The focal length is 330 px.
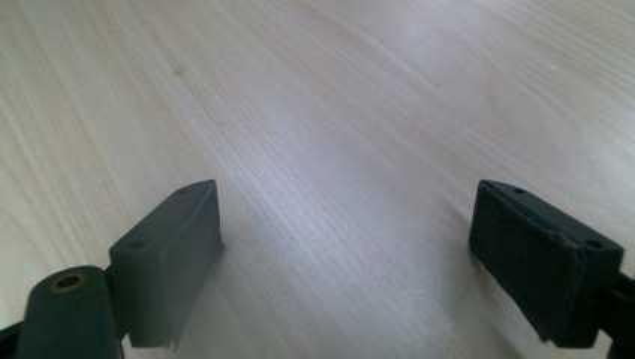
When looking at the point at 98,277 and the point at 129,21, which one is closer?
the point at 98,277

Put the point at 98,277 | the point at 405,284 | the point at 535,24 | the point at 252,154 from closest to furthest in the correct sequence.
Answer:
the point at 98,277
the point at 405,284
the point at 252,154
the point at 535,24

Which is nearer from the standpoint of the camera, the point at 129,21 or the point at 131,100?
the point at 131,100

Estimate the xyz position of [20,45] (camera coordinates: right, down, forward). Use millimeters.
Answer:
(-136, -62, 149)

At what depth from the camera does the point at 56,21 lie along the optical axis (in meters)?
0.158

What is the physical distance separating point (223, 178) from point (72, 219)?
5.1cm

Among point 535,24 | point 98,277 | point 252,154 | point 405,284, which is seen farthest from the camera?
point 535,24

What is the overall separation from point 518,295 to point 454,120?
0.239 feet

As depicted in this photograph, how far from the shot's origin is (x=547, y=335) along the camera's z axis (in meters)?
0.066

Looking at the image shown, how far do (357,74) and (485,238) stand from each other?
0.086 m

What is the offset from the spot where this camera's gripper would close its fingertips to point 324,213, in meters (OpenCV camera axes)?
(-0.006, 0.003, -0.004)

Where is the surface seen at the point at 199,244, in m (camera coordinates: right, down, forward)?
(-0.028, 0.016, 0.079)

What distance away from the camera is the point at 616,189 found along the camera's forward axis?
11.2 cm

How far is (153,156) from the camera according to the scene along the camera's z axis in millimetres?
120

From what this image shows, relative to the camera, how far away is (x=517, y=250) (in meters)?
0.073

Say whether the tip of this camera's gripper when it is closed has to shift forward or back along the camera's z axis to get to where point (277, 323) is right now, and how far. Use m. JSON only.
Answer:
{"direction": "back", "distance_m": 0.020}

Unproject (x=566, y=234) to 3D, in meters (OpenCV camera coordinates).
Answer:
(0.049, 0.011, 0.063)

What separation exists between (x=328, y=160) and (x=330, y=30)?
0.236ft

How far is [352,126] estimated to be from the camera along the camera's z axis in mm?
126

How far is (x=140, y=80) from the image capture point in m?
0.139

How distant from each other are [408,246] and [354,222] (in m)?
0.019

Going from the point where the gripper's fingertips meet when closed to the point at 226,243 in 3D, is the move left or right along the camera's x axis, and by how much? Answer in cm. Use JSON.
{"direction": "left", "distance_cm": 3.8}

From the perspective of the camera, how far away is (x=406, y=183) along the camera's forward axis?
114 mm

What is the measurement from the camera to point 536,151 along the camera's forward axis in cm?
11.9

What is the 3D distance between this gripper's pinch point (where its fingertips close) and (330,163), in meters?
0.016

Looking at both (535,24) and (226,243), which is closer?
(226,243)

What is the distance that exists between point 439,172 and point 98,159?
125 millimetres
